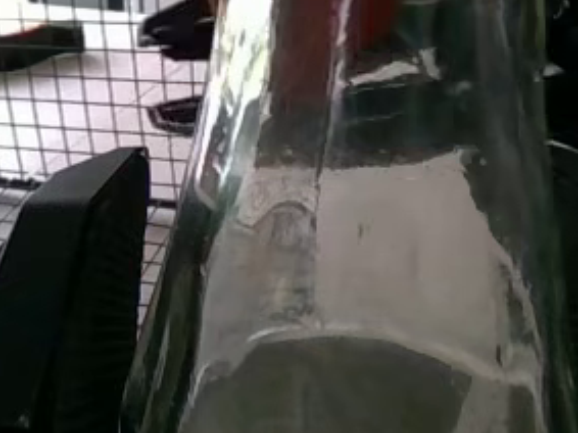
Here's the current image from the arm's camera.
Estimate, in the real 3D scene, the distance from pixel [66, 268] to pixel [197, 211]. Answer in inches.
0.5
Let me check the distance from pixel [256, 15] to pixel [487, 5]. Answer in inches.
0.8
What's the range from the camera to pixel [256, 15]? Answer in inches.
3.0
